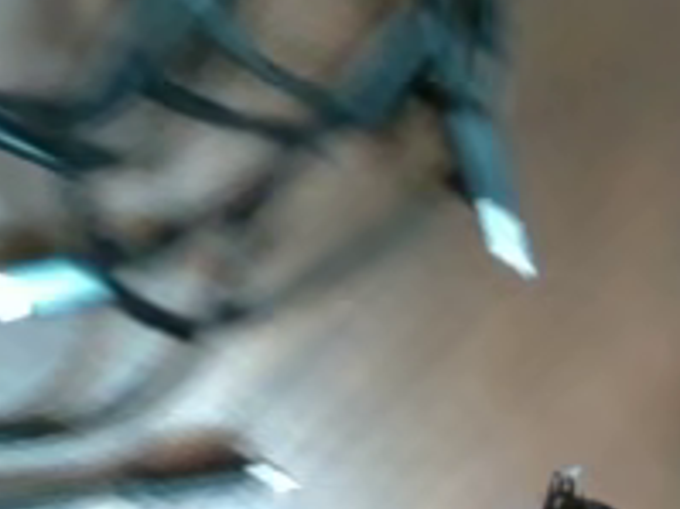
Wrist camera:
How far is pixel 476,182 from pixel 326,216 in cm? Round it.
4
I'm wondering how far pixel 210,186 is from pixel 124,216. Answer in cm. Round it.
2
Need the closer of pixel 145,356 and pixel 551,428 to the camera.
pixel 145,356
Tell me the distance between the camera and pixel 326,216. Answer in cm. Round it.
26
